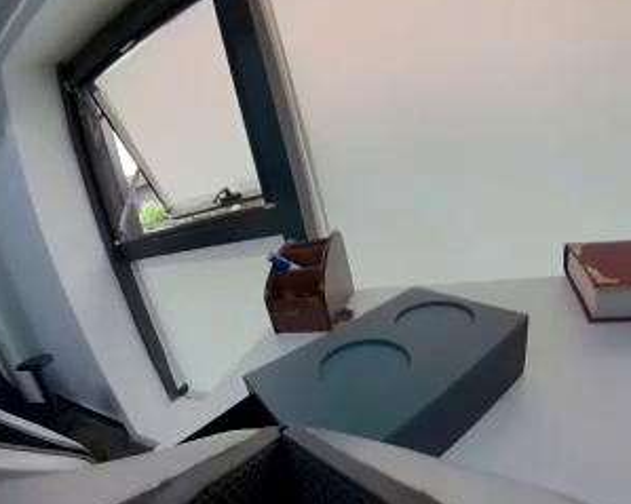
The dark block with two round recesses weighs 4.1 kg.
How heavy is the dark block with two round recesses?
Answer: 4.1 kg
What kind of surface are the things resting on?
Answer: A white tabletop
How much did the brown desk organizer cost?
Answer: I can't tell its price from the photo.
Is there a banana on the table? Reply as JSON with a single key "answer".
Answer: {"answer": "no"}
Determine the additional camera distance of the surface at (184, 216) over the surface at (361, 203). [centimeters]
Answer: 50.6 centimeters
Farther one, the surface at (20, 252) or the box @ (397, 359)?
Answer: the surface at (20, 252)
